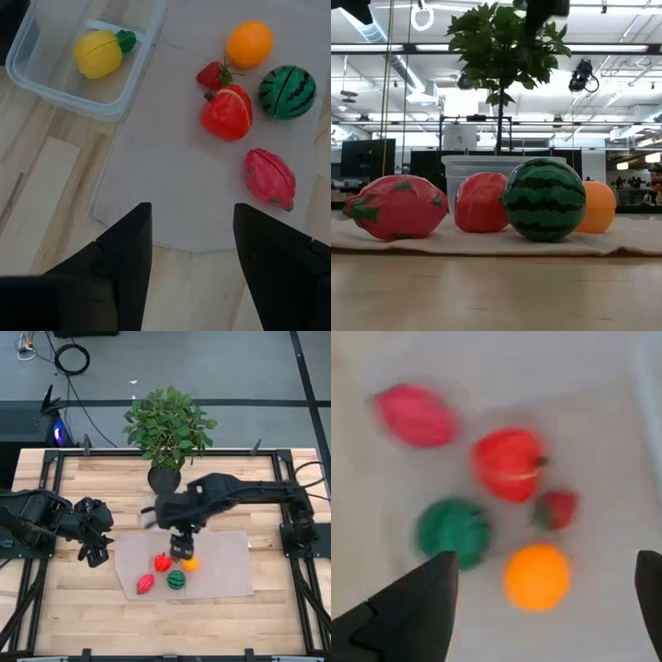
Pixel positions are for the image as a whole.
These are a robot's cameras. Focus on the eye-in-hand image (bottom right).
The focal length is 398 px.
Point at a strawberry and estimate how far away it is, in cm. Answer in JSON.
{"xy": [555, 508], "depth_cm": 31.8}
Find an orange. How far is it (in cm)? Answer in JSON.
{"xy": [537, 576], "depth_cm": 30.8}
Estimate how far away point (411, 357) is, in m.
0.351
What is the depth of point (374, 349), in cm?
35.6
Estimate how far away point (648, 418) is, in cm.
32.9
